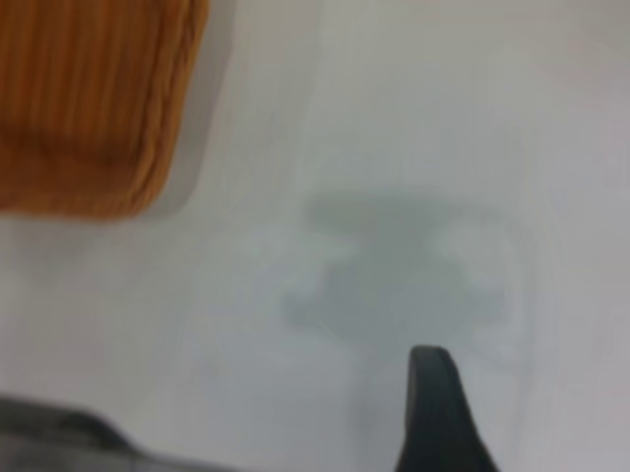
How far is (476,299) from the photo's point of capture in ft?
1.453

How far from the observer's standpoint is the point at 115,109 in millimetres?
413

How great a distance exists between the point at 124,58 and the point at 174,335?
19.6 centimetres

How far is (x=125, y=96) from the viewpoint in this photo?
1.353 ft

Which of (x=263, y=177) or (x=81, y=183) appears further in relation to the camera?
(x=263, y=177)

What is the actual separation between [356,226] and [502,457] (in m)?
0.203

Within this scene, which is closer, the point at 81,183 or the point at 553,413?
the point at 81,183

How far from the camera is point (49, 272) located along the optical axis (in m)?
0.424

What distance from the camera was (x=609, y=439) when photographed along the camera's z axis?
17.81 inches

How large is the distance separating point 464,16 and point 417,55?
4.4 cm

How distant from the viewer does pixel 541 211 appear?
44.4cm

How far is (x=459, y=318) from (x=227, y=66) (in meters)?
0.248

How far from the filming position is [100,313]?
0.427 m

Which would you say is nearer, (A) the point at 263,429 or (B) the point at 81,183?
(B) the point at 81,183

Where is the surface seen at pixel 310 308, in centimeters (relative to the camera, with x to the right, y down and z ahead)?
(0.1, 4.9, 43.6)

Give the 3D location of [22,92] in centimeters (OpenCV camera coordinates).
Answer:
(-19.5, -10.1, 40.9)

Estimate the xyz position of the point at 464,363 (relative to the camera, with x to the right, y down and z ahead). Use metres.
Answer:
(0.114, 0.091, 0.444)

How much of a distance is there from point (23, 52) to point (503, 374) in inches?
16.03

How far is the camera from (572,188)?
44.5 cm

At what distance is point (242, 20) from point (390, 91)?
11.7 centimetres

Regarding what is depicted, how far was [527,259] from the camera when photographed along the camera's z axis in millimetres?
444
